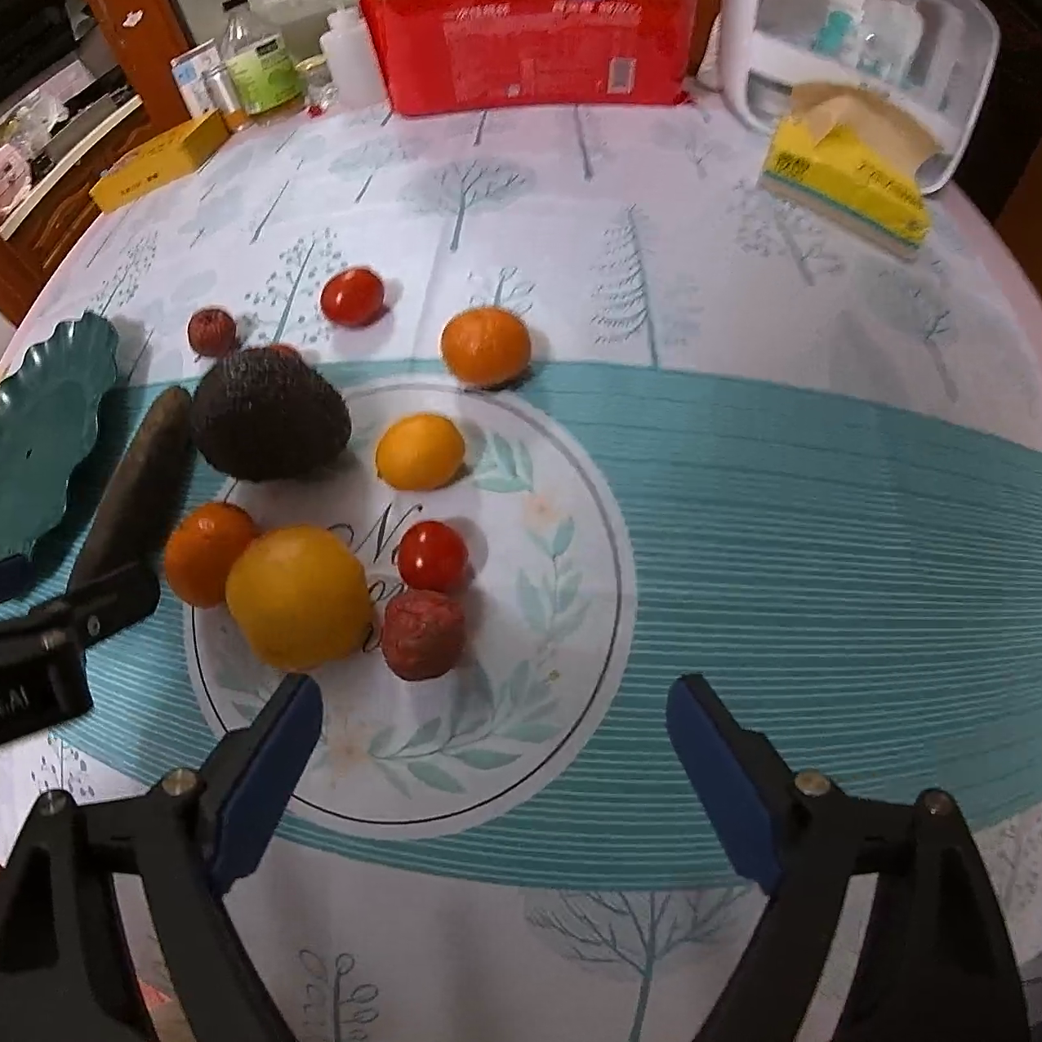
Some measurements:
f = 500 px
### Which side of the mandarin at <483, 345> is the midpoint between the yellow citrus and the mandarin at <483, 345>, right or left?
Left

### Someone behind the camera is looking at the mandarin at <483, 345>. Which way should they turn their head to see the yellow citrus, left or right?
Left

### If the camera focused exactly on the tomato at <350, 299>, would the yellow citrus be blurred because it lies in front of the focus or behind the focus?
In front of the focus

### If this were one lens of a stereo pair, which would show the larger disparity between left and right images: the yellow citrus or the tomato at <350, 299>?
The yellow citrus

